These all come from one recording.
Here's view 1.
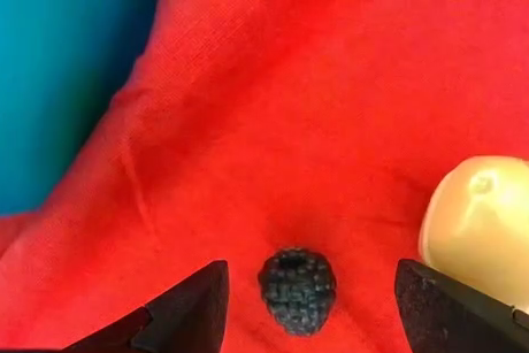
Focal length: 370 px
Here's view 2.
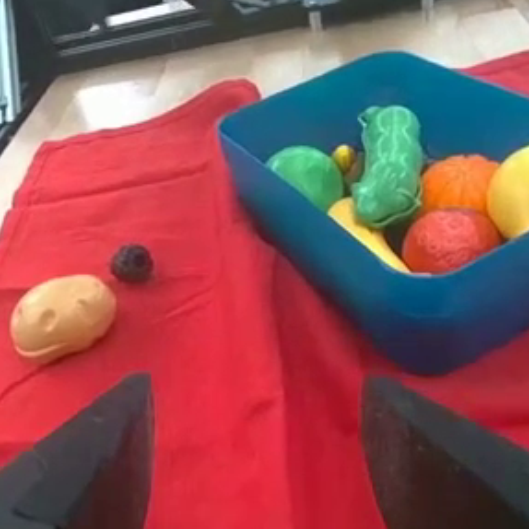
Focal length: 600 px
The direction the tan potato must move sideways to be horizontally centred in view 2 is right.
